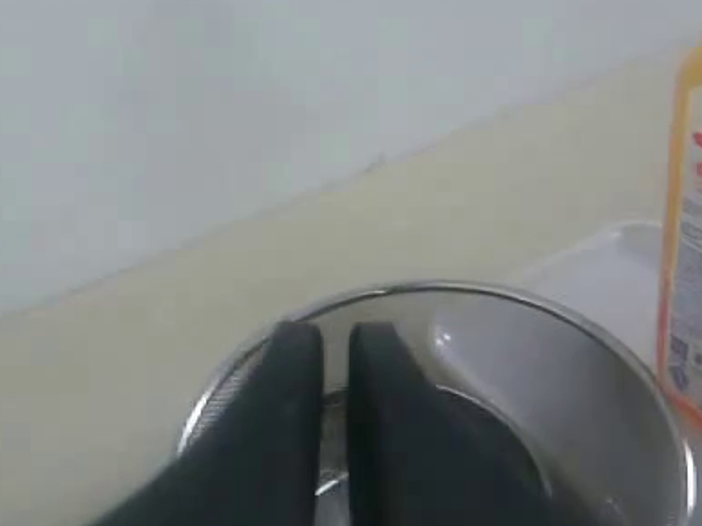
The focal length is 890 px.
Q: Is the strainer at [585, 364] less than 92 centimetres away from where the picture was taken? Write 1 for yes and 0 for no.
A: 1
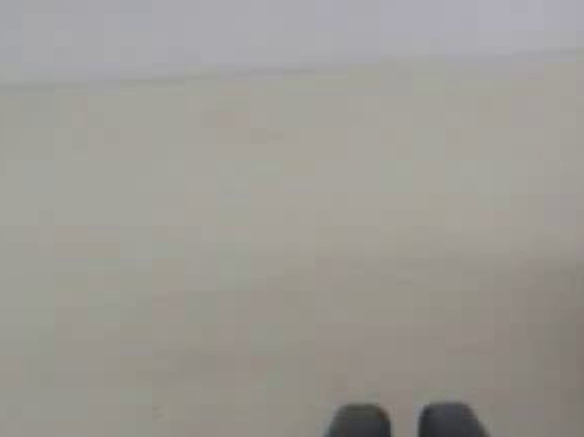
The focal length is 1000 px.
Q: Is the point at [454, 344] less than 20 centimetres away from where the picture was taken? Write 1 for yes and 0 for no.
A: 0
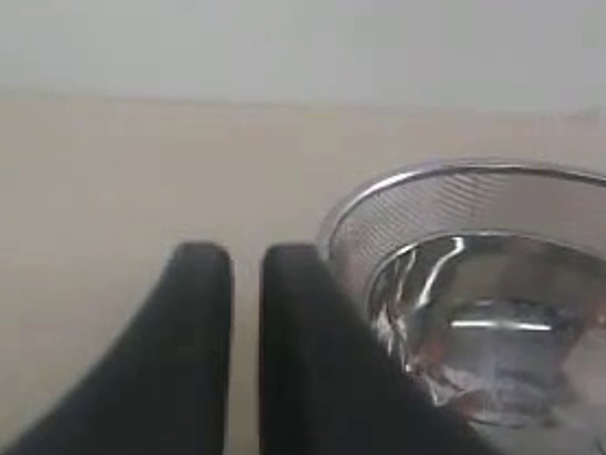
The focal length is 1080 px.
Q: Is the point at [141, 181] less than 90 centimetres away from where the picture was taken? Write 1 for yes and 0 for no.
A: 1
